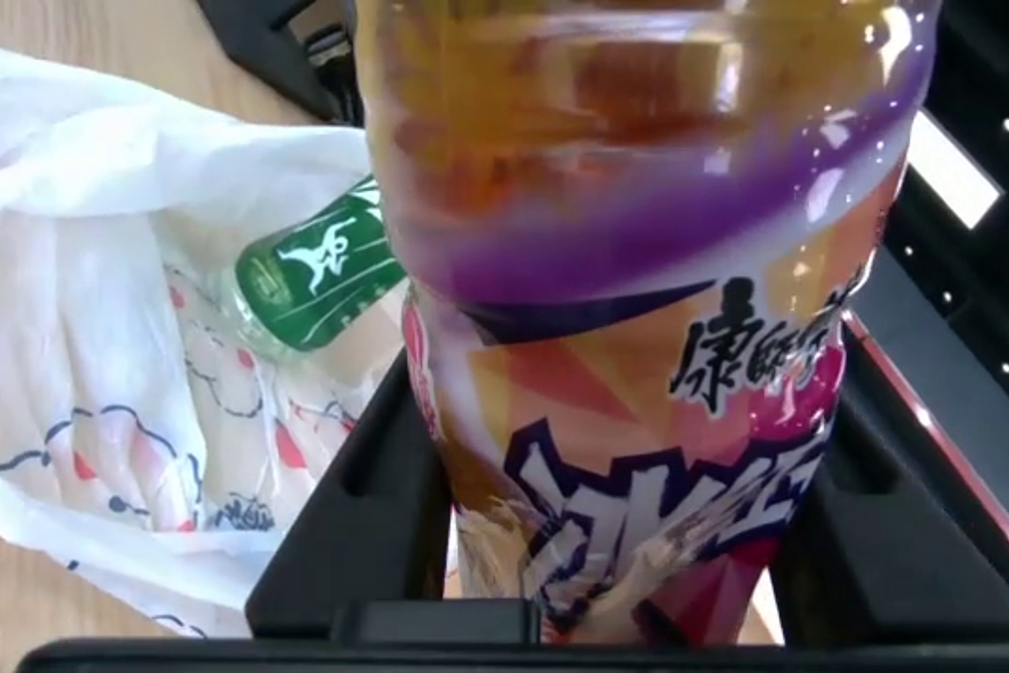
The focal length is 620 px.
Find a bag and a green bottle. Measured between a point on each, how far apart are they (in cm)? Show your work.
Bag: pixel (150, 440), depth ~ 23.6 cm
Green bottle: pixel (316, 272), depth ~ 32.4 cm
Difference across the image ~ 8.0 cm
Depth difference = 32.4 - 23.6 = 8.8 cm
Distance = sqrt(difference across the image**2 + depth difference**2) = sqrt(8.0**2 + 8.8**2) = 11.9 cm
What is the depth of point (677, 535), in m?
0.08
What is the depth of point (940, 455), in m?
1.76
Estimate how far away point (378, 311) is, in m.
0.42
